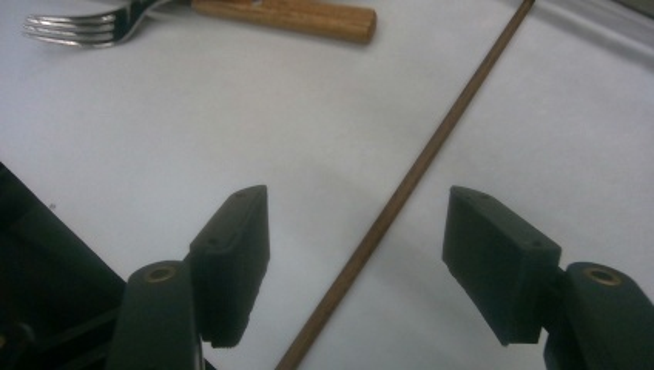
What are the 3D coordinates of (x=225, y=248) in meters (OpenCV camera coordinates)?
(-0.021, 0.013, 0.069)

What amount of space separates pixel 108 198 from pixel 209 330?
0.121 meters

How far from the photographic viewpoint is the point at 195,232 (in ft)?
0.495

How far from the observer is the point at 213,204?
6.06 inches

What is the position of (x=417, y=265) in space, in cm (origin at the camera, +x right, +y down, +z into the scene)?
(3.7, 3.3, 13.8)

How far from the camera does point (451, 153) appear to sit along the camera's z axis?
151 millimetres

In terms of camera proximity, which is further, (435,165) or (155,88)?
(155,88)

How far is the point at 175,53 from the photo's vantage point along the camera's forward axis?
0.180 m

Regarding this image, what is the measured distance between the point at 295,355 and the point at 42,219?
0.137 metres

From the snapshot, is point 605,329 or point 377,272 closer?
point 605,329

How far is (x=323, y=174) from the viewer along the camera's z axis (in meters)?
0.153

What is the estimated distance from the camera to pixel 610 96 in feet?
0.495

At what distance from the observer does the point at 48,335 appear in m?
0.144

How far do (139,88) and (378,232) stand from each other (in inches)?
5.64

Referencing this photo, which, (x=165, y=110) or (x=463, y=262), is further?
(x=165, y=110)

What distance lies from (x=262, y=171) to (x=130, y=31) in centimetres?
11.3

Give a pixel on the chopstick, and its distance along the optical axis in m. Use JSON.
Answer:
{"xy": [409, 185], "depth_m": 0.148}

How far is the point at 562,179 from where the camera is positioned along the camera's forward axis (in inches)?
5.62
